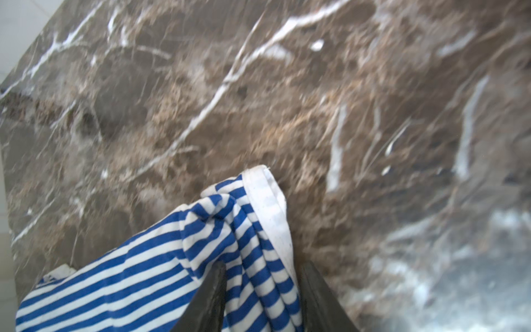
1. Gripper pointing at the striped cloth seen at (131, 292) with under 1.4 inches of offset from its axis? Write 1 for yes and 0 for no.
0
